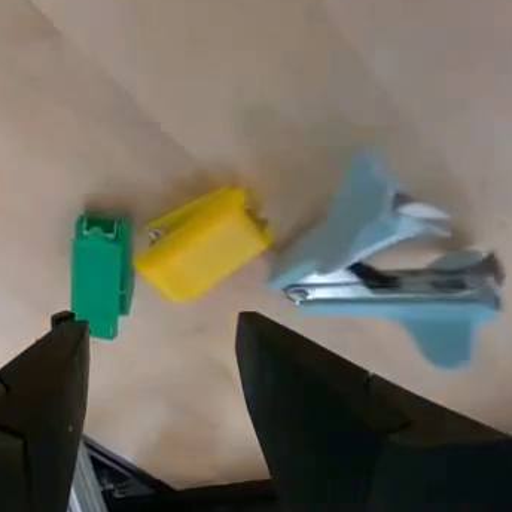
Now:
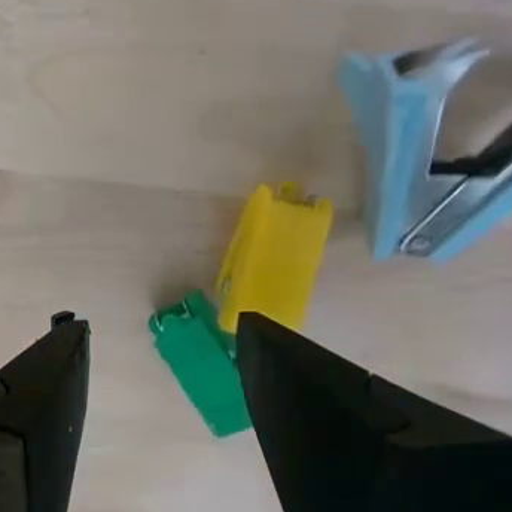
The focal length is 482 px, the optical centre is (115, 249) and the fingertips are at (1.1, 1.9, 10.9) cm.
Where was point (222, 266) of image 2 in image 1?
[160, 217]
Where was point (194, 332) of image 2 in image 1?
[110, 250]
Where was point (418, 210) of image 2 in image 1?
[318, 279]
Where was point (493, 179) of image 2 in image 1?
[372, 293]
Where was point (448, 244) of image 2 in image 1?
[315, 307]
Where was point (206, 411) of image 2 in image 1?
[84, 316]
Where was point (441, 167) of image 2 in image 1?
[354, 266]
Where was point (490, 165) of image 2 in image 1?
[378, 284]
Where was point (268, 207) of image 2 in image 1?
[234, 214]
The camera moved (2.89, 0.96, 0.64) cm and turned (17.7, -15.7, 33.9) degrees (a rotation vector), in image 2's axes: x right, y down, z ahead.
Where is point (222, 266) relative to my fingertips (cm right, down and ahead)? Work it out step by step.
In image 1: (160, 217)
Lens distortion: small
Without the rotation = (160, 217) rotated by (-17.7, 15.7, -33.9) degrees = (312, 300)
Disparity in x = 312 - 222 = 90 px
Pixels from centre = 312 - 115 = 197 px
Depth = (focal length * move right - pixels from centre * move ahead) / disparity = (482 * 2.89 - 197 * 0.64) / 90 = (1392.98 - 126.08) / 90 = 1266.9 / 90 = 14.1 cm
Right of the camera = (x - centre x) * depth / focal length = (222 - 115) * 14.1 / 482 = 3.1 cm
Down from the camera = (y - centre y) * depth / focal length = (266 - 249) * 14.1 / 482 = 0.5 cm
Offset = (right, down, depth) - fingertips = (3.1, 0.5, 14.1) - (1.1, 1.9, 10.9) = (2.0, -1.4, 3.2) cm
Between the fingers? no
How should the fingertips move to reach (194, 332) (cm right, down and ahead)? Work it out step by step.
In image 1: (110, 250)
Lens distortion: small
Without the rotation = (110, 250) rotated by (-17.7, 15.7, -33.9) degrees = (289, 361)
Disparity in x = 289 - 194 = 95 px
Pixels from centre = 289 - 115 = 174 px
Depth = (focal length * move right - pixels from centre * move ahead) / disparity = (482 * 2.89 - 174 * 0.64) / 95 = (1392.98 - 111.36) / 95 = 1281.62 / 95 = 13.5 cm
Right of the camera = (x - centre x) * depth / focal length = (194 - 115) * 13.5 / 482 = 2.2 cm
Down from the camera = (y - centre y) * depth / focal length = (332 - 249) * 13.5 / 482 = 2.3 cm
Offset = (right, down, depth) - fingertips = (2.2, 2.3, 13.5) - (1.1, 1.9, 10.9) = (1.1, 0.4, 2.6) cm
Between the fingers? no
